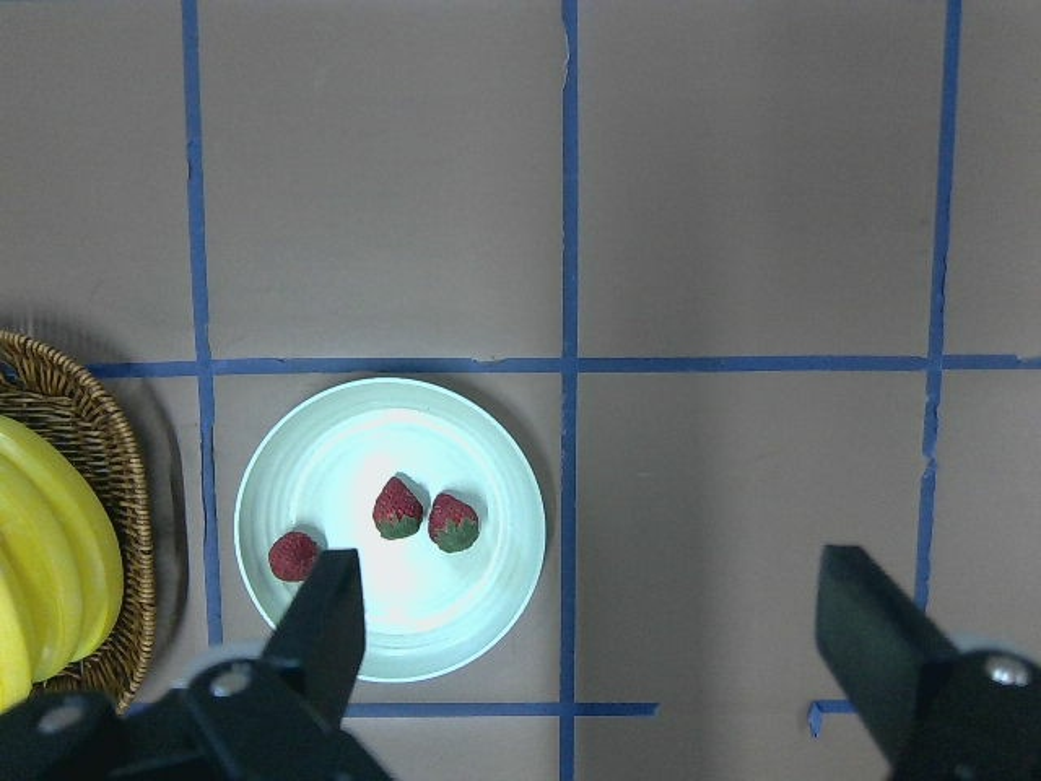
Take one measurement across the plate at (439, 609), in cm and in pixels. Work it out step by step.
Actual size ≈ 19.8 cm
Edges: (259, 448), (526, 604)
Apparent size = sqrt((526 - 259)^2 + (604 - 448)^2) = 309 px
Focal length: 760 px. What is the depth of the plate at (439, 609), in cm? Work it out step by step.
Depth = focal length * actual size / apparent size = 760 * 19.8 / 309 = 48.7 cm
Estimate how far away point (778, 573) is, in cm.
51.5
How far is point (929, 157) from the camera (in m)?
0.48
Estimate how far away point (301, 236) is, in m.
0.49
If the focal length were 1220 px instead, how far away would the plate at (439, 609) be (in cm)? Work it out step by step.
Depth = focal length * actual size / apparent size = 1220 * 19.8 / 309 = 78.2 cm
